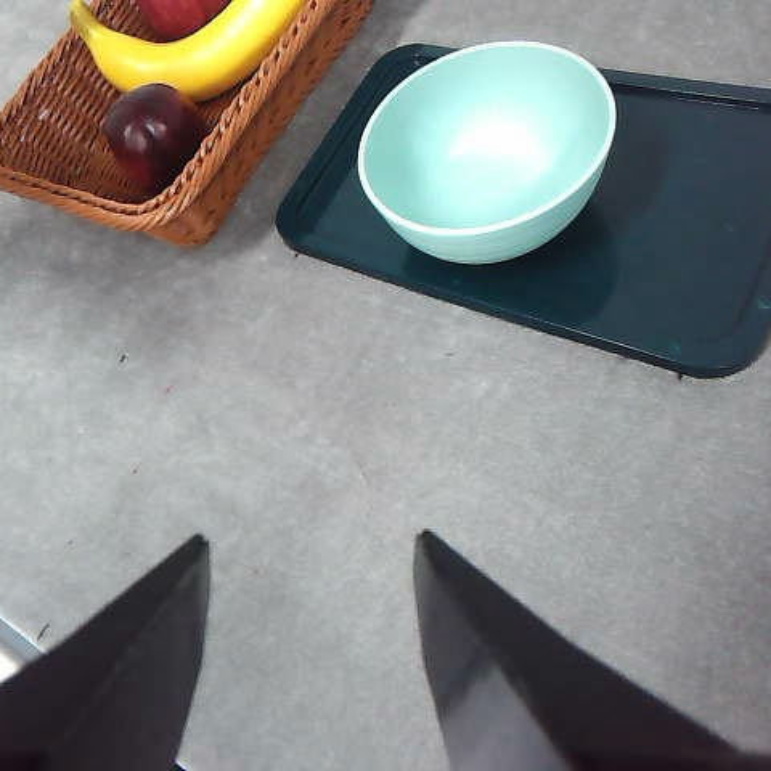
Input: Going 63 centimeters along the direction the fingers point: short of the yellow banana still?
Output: No.
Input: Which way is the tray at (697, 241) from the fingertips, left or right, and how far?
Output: 18.4 centimeters right to line up with the tray.
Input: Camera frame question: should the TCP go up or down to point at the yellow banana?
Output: Up, in the image.
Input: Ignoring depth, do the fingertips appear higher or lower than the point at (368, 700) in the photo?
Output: The fingertips are higher in the photo.
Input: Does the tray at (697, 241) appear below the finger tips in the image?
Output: No.
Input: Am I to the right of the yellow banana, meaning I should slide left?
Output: Yes.
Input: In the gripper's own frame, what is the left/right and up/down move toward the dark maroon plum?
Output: 9.4 centimeters left and 5.5 centimeters up.
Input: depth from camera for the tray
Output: Maybe 34.5 centimeters.
